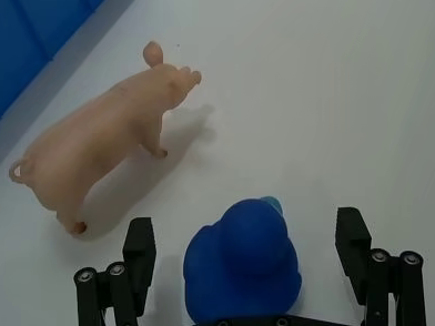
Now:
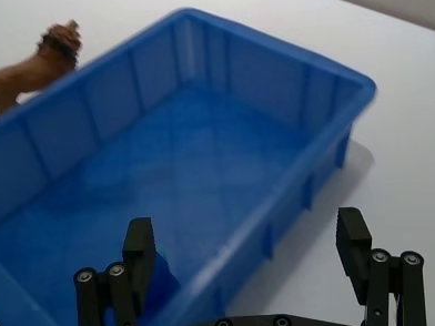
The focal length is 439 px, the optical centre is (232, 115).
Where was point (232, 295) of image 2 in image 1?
[9, 97]
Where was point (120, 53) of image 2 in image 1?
out of view
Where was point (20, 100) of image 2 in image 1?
out of view
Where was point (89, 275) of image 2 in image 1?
on the gripper
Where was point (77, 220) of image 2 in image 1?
out of view
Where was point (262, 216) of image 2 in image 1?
out of view
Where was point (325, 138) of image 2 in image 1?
out of view
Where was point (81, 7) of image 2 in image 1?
out of view
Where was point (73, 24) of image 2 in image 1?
out of view
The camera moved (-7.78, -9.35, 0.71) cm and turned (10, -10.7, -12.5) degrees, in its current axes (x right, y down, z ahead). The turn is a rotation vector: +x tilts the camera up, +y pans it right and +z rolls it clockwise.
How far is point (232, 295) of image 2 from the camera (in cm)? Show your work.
Match in image 1: (9, 97)
Lens distortion: small
Corrected for the turn = (9, 97) rotated by (-10, 10.7, 12.5) degrees = (104, 136)
Disparity in y = 136 - 295 = -159 px
Pixels from centre = 136 - 115 = 21 px
Depth = (focal length · move down - pixels from centre · move ahead) / disparity = (439 · (-9.35) - 21 · 0.71) / (-159) = (-4104.65 - 14.91) / (-159) = -4119.56 / (-159) = 25.9 cm
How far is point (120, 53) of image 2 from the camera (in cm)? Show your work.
Match in image 1: out of view, so can't triangulate
Depth by eye ≈ 32.6 cm
